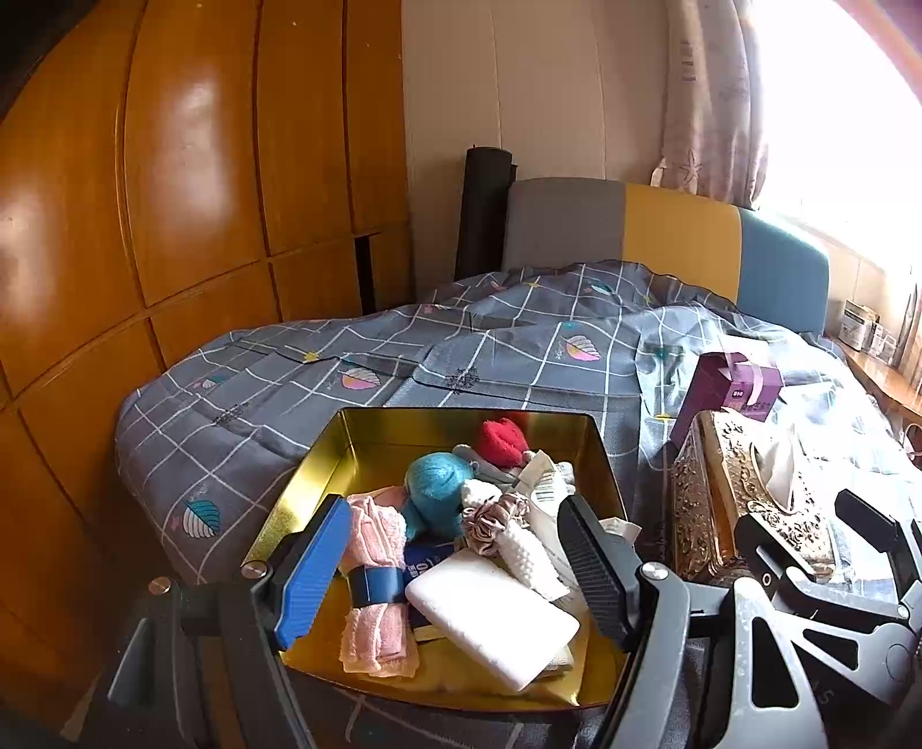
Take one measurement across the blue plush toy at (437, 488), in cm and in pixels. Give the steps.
Physical size ≈ 6.5 cm
Edge pixels: (432, 532), (442, 452)
Size in the image = √((442 − 432)² + (532 − 452)²) = 81 px
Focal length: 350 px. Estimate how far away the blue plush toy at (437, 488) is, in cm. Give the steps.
Distance from the camera = focal length × physical size ÷ size in the image = 350 × 6.5 ÷ 81 = 28.1 cm
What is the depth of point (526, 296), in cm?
75.4
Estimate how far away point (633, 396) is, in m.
0.430
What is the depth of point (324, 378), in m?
0.551
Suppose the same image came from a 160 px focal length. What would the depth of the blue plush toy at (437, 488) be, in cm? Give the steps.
Distance from the camera = focal length × physical size ÷ size in the image = 160 × 6.5 ÷ 81 = 12.8 cm
